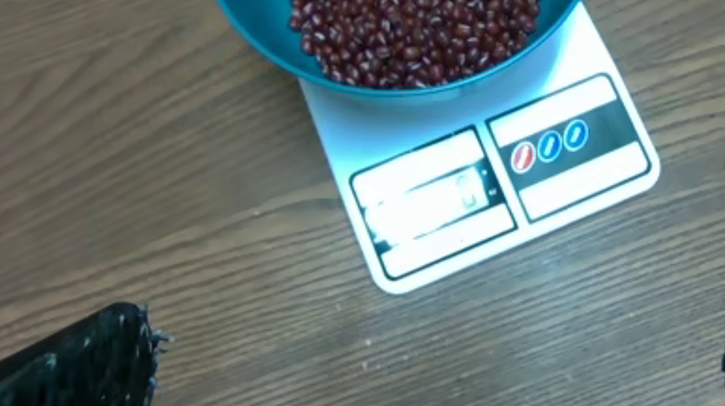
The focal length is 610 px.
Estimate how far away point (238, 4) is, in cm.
25.1
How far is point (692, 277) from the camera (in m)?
0.300
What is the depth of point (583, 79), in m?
0.309
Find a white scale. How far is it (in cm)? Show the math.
Location: (478, 169)
Endpoints: (341, 192), (625, 89)
Size in pixels = √((625 - 341)² + (192 - 89)²) = 302 px
Physical size ≈ 15.1 cm
Depth = focal length × physical size / size in pixels = 610 × 15.1 / 302 = 30.5 cm
